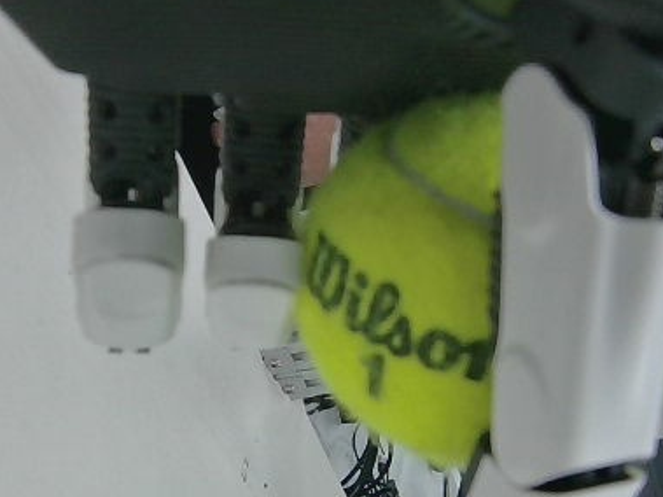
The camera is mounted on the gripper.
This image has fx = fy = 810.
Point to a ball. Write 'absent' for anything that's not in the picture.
column 420, row 317
